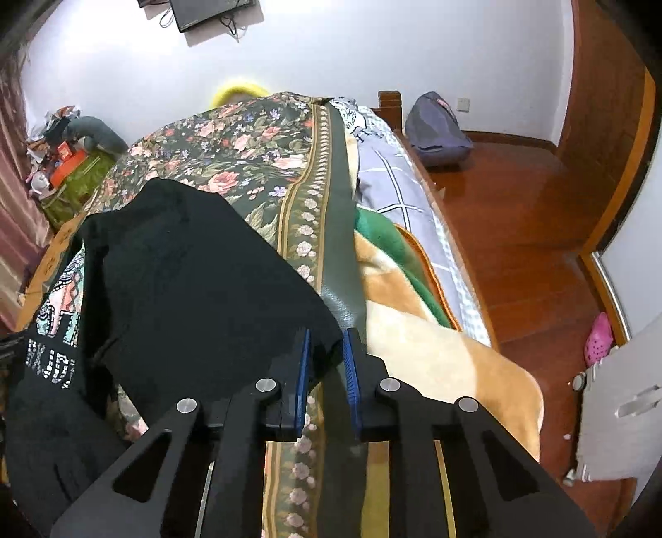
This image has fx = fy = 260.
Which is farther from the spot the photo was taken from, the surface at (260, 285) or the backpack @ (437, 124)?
backpack @ (437, 124)
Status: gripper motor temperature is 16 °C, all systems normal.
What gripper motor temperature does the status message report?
The reported gripper motor temperature is 16 °C.
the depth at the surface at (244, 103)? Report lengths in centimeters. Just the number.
53.3
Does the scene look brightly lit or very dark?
Brightly lit
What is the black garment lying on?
The black garment is lying on a floral blanket on the bed.
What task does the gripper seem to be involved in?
Handling or folding clothing
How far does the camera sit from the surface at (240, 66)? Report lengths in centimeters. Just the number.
94.1
